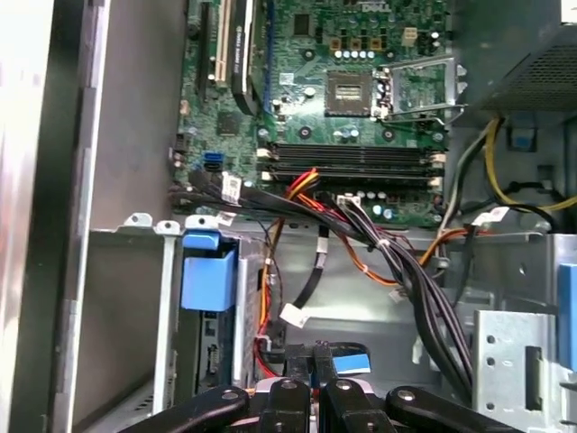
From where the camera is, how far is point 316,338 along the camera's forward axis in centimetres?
32.6

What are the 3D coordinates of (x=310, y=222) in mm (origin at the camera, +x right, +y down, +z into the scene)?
(17, 1, 262)

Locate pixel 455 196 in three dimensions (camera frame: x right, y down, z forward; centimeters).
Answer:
(14.5, -2.1, 30.7)

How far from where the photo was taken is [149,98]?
0.926 feet

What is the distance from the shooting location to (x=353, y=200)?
0.955 feet

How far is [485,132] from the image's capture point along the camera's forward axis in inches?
11.95

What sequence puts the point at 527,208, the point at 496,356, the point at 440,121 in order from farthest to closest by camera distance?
the point at 440,121 > the point at 527,208 > the point at 496,356

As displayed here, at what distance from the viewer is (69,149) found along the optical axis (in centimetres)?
17.5

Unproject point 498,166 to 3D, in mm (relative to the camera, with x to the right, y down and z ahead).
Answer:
(189, -48, 318)

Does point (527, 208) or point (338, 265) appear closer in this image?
point (527, 208)

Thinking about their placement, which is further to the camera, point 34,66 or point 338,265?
point 34,66

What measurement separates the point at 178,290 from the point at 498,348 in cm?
15.8

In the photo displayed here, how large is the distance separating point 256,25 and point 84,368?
26.0 centimetres

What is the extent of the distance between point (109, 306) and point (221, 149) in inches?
6.46

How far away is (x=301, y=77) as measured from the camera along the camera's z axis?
329 mm

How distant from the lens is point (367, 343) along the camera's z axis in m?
0.323

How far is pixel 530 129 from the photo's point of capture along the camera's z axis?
318mm

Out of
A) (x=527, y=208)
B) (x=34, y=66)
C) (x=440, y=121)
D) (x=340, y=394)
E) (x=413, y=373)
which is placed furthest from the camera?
(x=34, y=66)

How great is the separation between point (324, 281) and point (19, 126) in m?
0.352

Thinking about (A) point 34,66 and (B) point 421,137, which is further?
(A) point 34,66

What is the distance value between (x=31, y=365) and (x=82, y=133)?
0.115 metres

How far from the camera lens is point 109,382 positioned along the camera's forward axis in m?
0.236

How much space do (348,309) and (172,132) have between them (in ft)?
0.749
